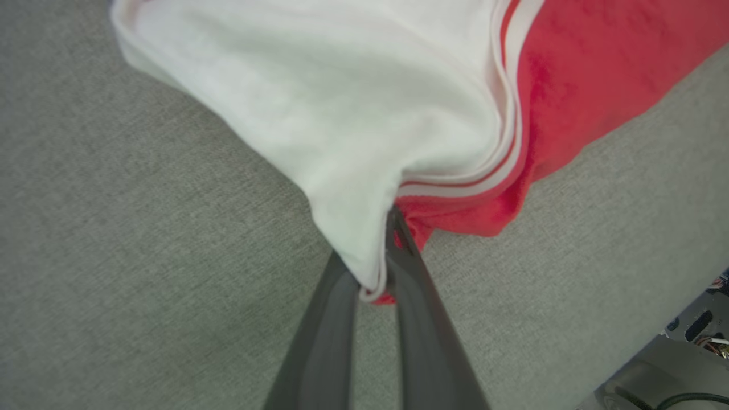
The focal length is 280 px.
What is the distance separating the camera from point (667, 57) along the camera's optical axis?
11.8cm

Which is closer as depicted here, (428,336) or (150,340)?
(428,336)

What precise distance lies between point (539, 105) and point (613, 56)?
0.04 metres

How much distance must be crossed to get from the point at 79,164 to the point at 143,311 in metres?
0.06

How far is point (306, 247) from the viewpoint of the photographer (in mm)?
111

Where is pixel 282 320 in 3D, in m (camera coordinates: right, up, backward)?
(-0.034, -0.052, -0.112)

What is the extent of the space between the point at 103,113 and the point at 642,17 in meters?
0.23

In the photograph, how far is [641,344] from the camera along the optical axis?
0.15 m

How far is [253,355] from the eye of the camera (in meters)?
0.11

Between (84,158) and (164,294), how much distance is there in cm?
6.0

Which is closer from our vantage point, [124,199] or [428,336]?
[428,336]

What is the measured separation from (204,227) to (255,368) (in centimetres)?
6.2

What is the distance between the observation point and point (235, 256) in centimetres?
10.8

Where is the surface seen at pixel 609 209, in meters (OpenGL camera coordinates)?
(0.117, -0.007, -0.128)

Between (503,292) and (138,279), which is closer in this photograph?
(138,279)

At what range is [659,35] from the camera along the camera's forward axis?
0.12 metres

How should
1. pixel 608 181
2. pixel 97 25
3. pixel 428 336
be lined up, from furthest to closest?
pixel 608 181 → pixel 97 25 → pixel 428 336

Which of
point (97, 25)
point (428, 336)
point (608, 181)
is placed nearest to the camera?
point (428, 336)

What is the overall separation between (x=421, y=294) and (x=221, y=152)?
88mm

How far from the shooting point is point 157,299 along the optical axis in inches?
4.18

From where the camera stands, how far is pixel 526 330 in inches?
5.12

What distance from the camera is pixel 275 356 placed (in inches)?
4.47

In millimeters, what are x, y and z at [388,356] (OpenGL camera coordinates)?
(10, -71, -120)
